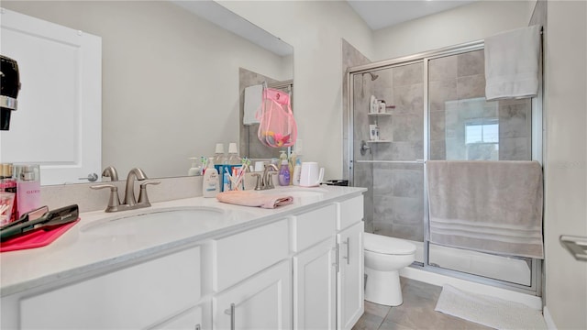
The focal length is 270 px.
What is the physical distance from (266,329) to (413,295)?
1.61 m

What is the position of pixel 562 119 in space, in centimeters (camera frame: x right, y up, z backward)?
(129, 22, -132)

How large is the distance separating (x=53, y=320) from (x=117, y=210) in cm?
55

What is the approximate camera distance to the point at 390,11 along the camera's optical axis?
2959mm

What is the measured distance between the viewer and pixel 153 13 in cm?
120

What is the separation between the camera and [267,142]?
1.82 metres

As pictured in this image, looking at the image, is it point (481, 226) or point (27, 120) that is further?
point (481, 226)

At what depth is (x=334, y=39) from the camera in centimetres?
254

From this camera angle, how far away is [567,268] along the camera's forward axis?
122 centimetres

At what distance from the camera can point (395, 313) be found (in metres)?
1.87

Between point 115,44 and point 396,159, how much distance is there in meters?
2.91

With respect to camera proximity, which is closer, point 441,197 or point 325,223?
point 325,223

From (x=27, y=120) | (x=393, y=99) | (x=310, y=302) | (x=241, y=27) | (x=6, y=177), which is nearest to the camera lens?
(x=6, y=177)

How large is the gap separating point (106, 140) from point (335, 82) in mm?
1993

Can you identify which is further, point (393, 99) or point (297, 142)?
point (393, 99)

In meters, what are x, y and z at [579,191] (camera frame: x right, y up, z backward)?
(1.08, -0.10, -1.04)

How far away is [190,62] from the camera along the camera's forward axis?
134 cm

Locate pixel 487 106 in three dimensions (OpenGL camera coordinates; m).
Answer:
(1.91, 0.57, -2.71)

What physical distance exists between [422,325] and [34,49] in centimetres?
230

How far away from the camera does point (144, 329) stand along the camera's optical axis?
606mm

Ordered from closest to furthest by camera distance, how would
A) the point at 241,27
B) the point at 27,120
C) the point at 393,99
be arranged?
the point at 27,120 < the point at 241,27 < the point at 393,99

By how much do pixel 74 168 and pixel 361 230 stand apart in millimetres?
1424

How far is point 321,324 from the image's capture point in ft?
4.09
